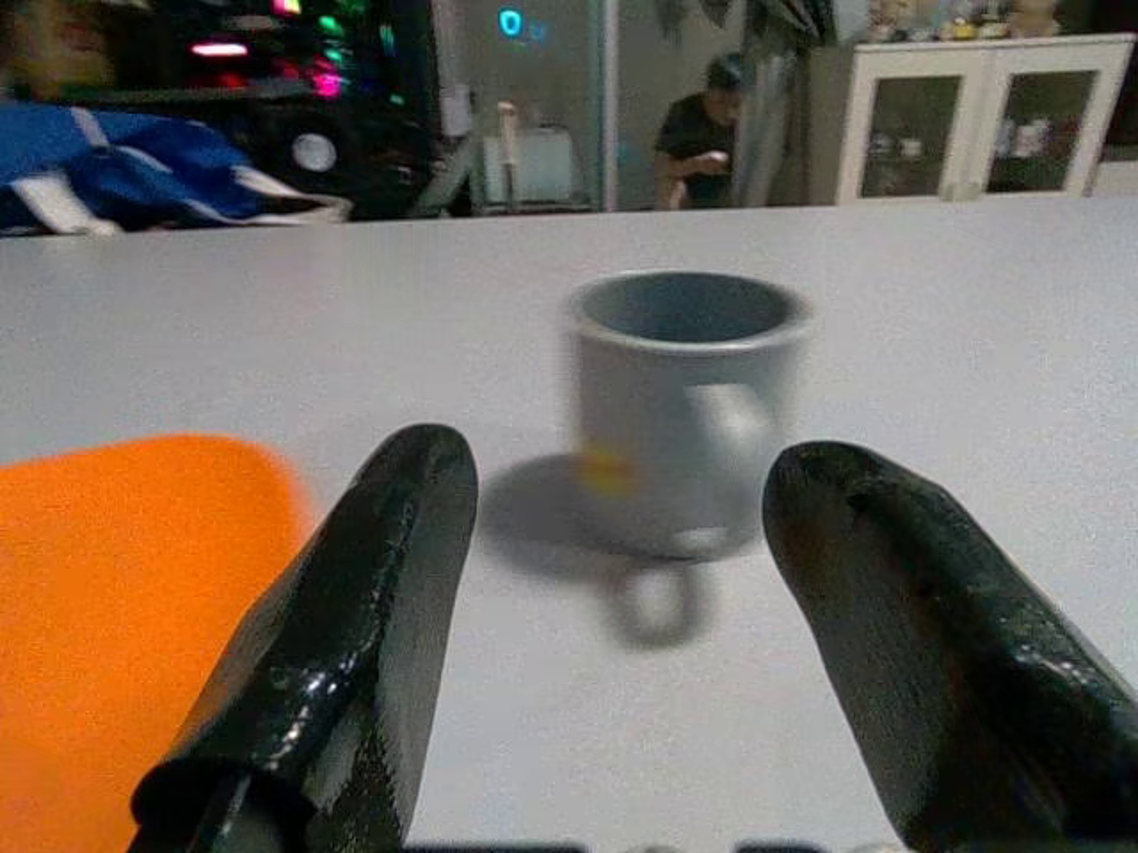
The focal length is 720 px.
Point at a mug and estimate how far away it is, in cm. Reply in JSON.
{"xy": [685, 354], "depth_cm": 21.1}
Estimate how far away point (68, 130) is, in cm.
83.0
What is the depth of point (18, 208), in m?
0.816
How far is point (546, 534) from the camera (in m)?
0.270
